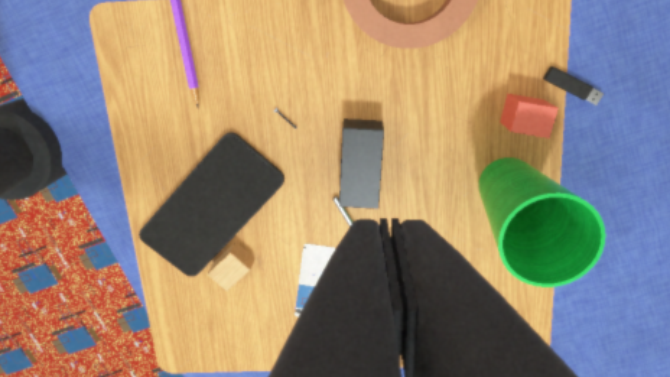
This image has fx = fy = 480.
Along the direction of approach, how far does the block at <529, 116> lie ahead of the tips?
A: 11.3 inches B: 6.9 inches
A
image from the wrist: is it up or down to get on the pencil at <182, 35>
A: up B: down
A
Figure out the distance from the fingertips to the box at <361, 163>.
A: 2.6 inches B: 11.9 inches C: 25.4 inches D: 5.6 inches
B
